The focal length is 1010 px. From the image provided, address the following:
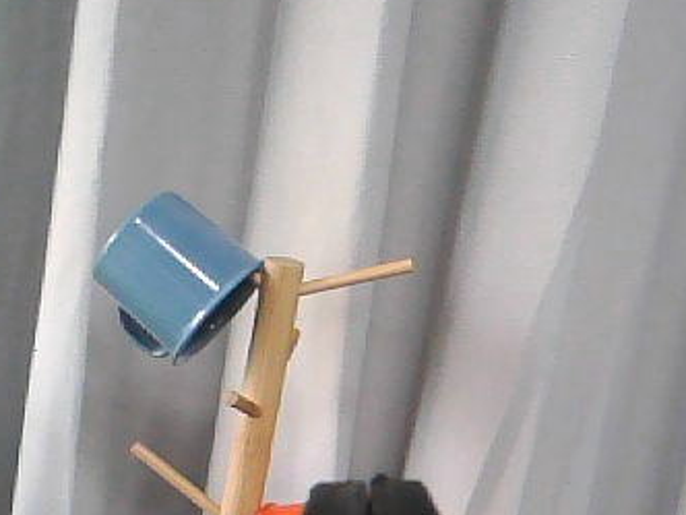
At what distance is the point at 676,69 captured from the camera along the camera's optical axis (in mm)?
595

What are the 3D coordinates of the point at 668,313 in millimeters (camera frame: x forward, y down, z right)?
(640, 35, 206)

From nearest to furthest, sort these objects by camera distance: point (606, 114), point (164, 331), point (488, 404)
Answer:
point (164, 331) → point (606, 114) → point (488, 404)

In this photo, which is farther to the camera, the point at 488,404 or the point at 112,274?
the point at 488,404

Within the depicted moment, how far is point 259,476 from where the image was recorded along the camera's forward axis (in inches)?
22.20

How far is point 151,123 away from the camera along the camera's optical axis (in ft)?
2.198

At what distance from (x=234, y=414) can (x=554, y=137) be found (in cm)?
27.8

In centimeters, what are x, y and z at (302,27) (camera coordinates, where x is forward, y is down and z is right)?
(63.7, -14.1, -2.5)

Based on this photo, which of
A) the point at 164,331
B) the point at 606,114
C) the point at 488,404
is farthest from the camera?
the point at 488,404

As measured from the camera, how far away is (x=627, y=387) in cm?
64.6

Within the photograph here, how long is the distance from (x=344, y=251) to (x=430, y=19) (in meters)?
0.152

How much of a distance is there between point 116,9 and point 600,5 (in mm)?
291

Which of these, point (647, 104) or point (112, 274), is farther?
point (647, 104)

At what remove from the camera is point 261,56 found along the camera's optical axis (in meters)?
0.667

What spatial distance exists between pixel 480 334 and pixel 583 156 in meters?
0.128

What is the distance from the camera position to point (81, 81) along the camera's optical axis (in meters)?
0.653

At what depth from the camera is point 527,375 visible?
2.072ft

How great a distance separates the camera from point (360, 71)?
62.3cm

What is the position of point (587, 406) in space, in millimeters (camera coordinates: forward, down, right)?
(641, 95, 156)

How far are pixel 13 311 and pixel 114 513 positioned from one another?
16.3 cm

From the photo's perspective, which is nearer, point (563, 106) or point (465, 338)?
point (563, 106)

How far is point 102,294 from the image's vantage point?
692mm

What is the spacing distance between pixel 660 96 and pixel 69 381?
0.424m
